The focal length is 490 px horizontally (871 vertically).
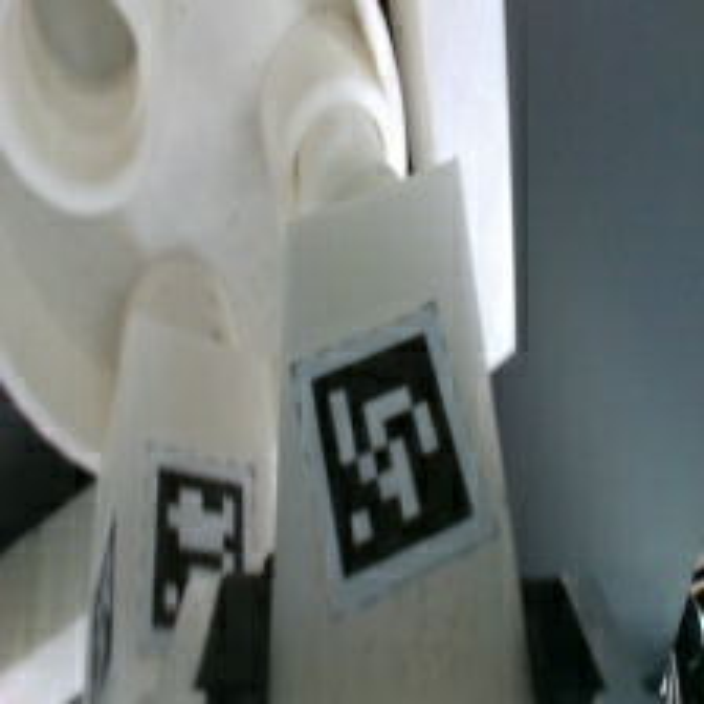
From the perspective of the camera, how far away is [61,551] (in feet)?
0.550

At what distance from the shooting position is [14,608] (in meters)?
0.165

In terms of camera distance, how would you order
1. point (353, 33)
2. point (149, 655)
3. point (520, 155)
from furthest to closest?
point (520, 155), point (353, 33), point (149, 655)

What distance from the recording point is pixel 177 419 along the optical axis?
117mm

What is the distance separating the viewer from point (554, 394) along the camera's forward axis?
0.239 metres

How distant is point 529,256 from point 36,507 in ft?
0.621

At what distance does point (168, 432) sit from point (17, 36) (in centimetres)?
5.5

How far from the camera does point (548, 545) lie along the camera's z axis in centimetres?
30.0

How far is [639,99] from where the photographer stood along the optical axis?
181mm

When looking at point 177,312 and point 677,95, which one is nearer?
point 177,312

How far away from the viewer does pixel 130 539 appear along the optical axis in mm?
104

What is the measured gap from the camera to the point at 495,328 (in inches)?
6.38

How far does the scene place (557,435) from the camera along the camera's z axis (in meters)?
0.254

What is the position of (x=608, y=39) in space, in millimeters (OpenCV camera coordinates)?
(84, -58, 167)

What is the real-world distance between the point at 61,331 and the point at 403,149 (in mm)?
97

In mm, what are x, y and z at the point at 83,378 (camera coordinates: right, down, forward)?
(-76, 5, 138)

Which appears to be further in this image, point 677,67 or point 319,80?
point 677,67

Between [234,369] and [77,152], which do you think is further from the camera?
[234,369]

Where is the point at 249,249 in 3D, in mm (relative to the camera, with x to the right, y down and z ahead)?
(-32, -16, 147)

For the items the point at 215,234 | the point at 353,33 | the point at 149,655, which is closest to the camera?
the point at 149,655

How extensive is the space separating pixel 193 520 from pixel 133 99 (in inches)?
2.17

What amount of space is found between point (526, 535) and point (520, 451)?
0.051 metres
